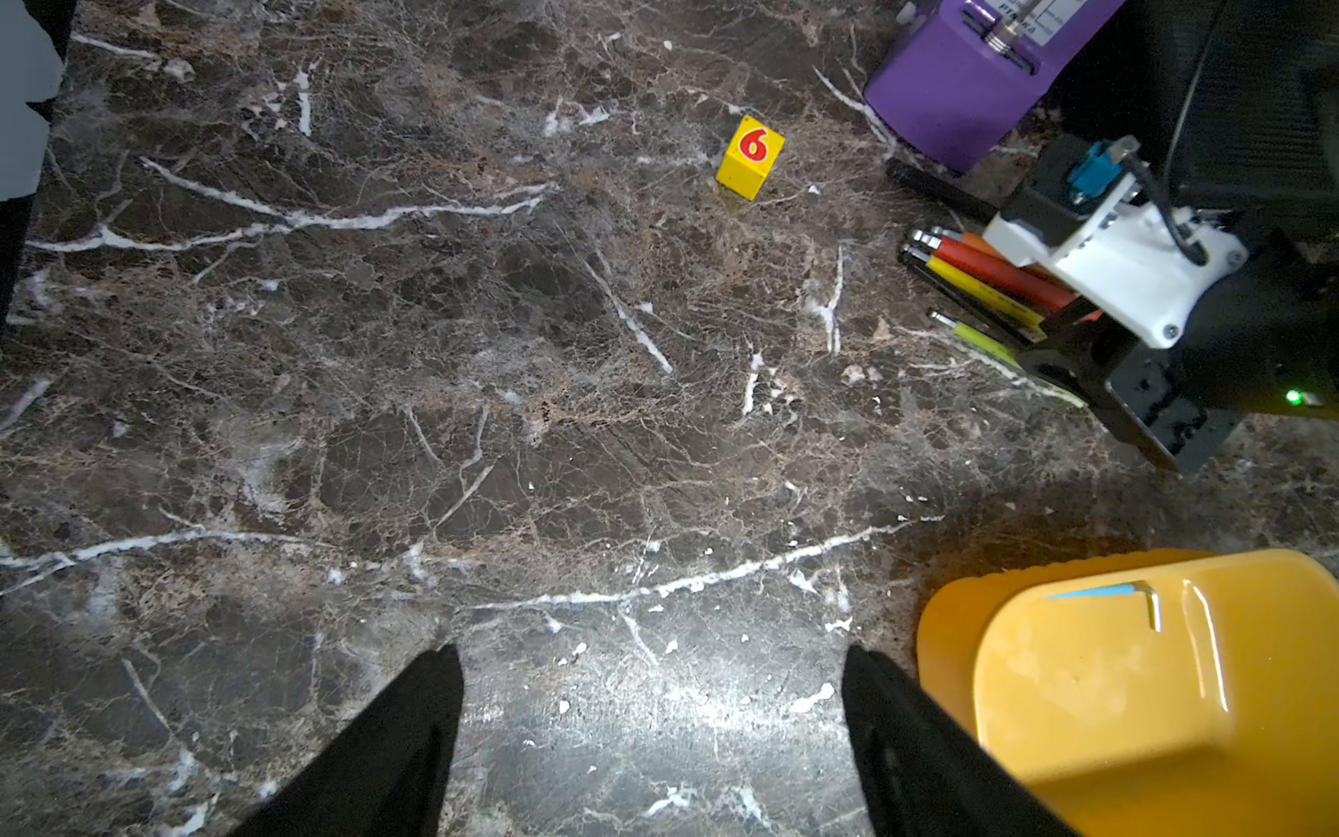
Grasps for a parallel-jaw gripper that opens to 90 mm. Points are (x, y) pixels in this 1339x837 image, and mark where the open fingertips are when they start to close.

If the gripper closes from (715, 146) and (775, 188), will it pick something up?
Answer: Yes

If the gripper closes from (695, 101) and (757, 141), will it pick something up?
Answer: No

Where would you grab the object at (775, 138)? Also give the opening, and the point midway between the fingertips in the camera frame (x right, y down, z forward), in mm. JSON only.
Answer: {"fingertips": [[711, 146], [778, 186]], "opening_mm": 50, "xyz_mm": [56, -149, 312]}

